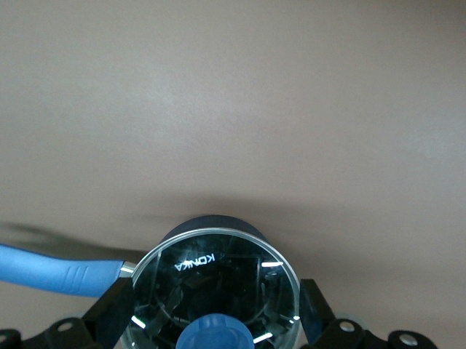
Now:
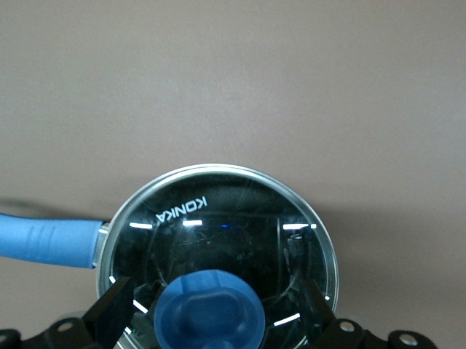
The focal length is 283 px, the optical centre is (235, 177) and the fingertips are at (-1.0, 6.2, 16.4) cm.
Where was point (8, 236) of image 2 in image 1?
[50, 275]
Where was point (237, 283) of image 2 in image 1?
[237, 323]
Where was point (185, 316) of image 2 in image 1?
[196, 345]
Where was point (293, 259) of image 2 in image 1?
[267, 291]
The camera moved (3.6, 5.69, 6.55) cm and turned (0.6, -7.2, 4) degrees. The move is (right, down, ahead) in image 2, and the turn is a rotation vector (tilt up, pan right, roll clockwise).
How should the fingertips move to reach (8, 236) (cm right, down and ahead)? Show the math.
Same point in image 1: (50, 275)
Lens distortion: small
With the camera's turn undone = (50, 275) rotated by (-0.6, 7.2, -4) degrees = (103, 282)
Shift in x = 103 - 8 = 95 px
Pixels from centre = 103 - 235 = -132 px
Depth = (focal length * move right - pixels from centre * move ahead) / shift = (283 * 3.6 - (-132) * 6.55) / 95 = (1018.8 - (-864.6)) / 95 = 1883.4 / 95 = 19.8 cm
Right of the camera ≈ -16.1 cm
Down from the camera ≈ 4.2 cm
From the fingertips = (right, down, depth) - fingertips = (-16.1, 4.2, 19.8) - (-1.0, 6.2, 16.4) = (-15.1, -2.0, 3.4) cm
Between the fingers? no
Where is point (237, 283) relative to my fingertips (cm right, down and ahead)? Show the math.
Same point in image 1: (237, 323)
Lens distortion: small
With the camera's turn undone = (237, 323) rotated by (-0.6, 7.2, -4) degrees = (283, 327)
Shift in x = 283 - 237 = 46 px
Pixels from centre = 283 - 235 = 48 px
Depth = (focal length * move right - pixels from centre * move ahead) / shift = (283 * 3.6 - 48 * 6.55) / 46 = (1018.8 - 314.4) / 46 = 704.4 / 46 = 15.3 cm
Right of the camera = (x - centre x) * depth / focal length = (237 - 235) * 15.3 / 283 = 0.1 cm
Down from the camera = (y - centre y) * depth / focal length = (283 - 177) * 15.3 / 283 = 5.7 cm
From the fingertips = (right, down, depth) - fingertips = (0.1, 5.7, 15.3) - (-1.0, 6.2, 16.4) = (1.1, -0.5, -1.1) cm
Between the fingers? yes
